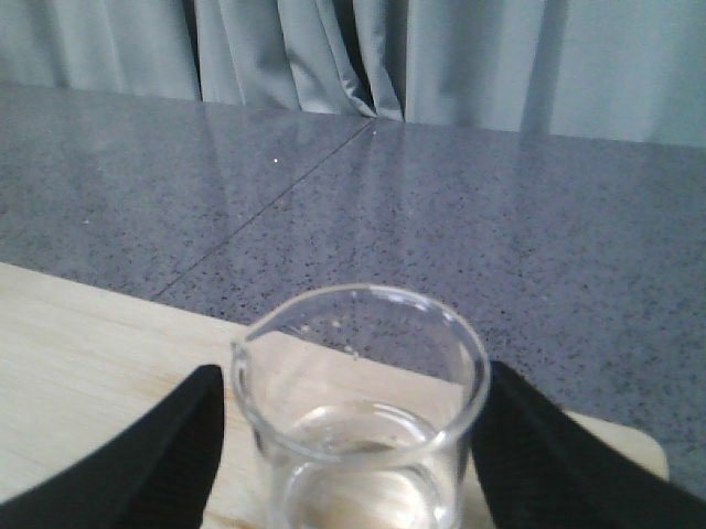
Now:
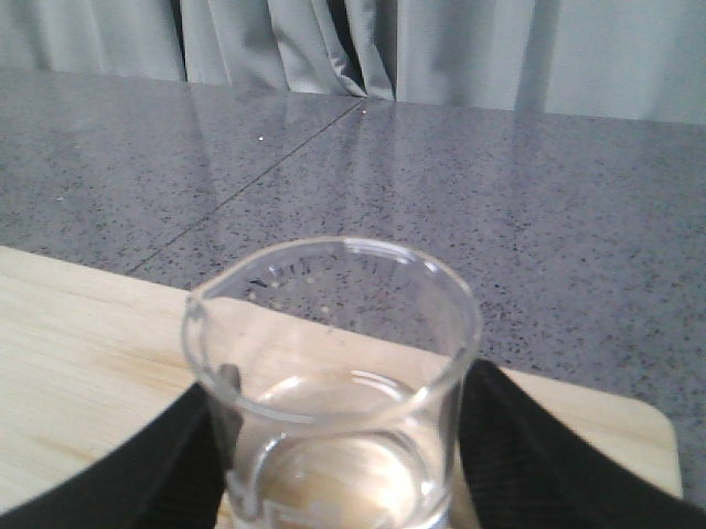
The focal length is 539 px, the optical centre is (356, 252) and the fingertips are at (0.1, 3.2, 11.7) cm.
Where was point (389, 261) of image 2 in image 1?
[409, 307]
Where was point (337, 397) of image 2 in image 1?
[359, 426]
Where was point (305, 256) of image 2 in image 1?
[334, 301]
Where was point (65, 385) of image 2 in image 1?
[106, 409]
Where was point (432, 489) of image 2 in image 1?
[445, 515]
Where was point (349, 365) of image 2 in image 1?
[370, 395]
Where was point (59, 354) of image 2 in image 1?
[98, 379]
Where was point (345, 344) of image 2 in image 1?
[367, 374]
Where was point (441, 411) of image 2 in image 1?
[455, 447]
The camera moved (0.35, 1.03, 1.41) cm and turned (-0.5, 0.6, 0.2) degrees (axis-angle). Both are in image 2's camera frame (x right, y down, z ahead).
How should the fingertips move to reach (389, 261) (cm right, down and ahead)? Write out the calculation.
In image 1: (409, 307)
Lens distortion: small
Without the rotation = (409, 307) rotated by (0.5, -0.6, -0.2) degrees = (403, 302)
Parallax in y = 302 - 261 = 41 px
Pixels from centre = 302 - 252 = 50 px
Depth = (focal length × move down - pixels from centre × move ahead) / parallax = (539 × 1.03 - 50 × 1.41) / 41 = (555.17 - 70.5) / 41 = 484.67 / 41 = 11.8 cm
Right of the camera = (x - centre x) × depth / focal length = (389 - 356) × 11.8 / 539 = 0.7 cm
Down from the camera = (y - centre y) × depth / focal length = (261 - 252) × 11.8 / 539 = 0.2 cm
From the fingertips = (right, down, depth) - fingertips = (0.7, 0.2, 11.8) - (0.1, 3.2, 11.7) = (0.6, -3.0, 0.1) cm
Between the fingers? no
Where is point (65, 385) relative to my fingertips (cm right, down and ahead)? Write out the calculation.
In image 1: (106, 409)
Lens distortion: small
Without the rotation = (106, 409) rotated by (0.5, -0.6, -0.2) degrees = (100, 406)
Parallax in x = 100 - 65 = 35 px
Pixels from centre = 100 - 356 = -256 px
Depth = (focal length × move right - pixels from centre × move ahead) / parallax = (539 × 0.35 - (-256) × 1.41) / 35 = (188.65 - (-360.96)) / 35 = 549.61 / 35 = 15.7 cm
Right of the camera = (x - centre x) × depth / focal length = (65 - 356) × 15.7 / 539 = -8.5 cm
Down from the camera = (y - centre y) × depth / focal length = (385 - 252) × 15.7 / 539 = 3.9 cm
From the fingertips = (right, down, depth) - fingertips = (-8.5, 3.9, 15.7) - (0.1, 3.2, 11.7) = (-8.6, 0.7, 4.0) cm
Between the fingers? no
